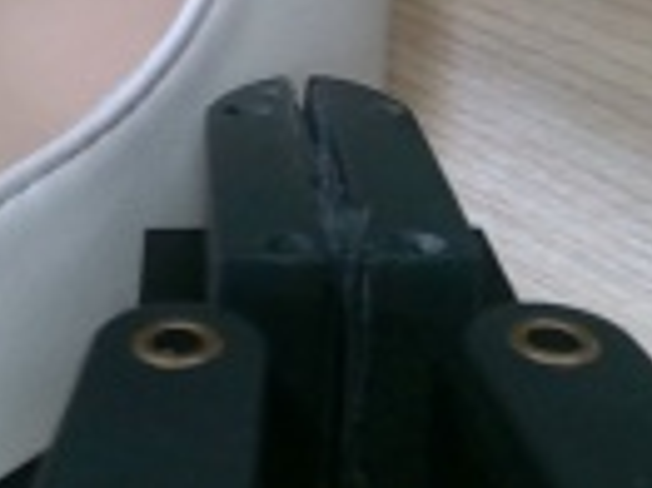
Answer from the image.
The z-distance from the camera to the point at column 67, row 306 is 4 inches.
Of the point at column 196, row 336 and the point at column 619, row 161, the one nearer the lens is the point at column 196, row 336.
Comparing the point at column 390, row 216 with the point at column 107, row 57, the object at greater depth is the point at column 107, row 57.
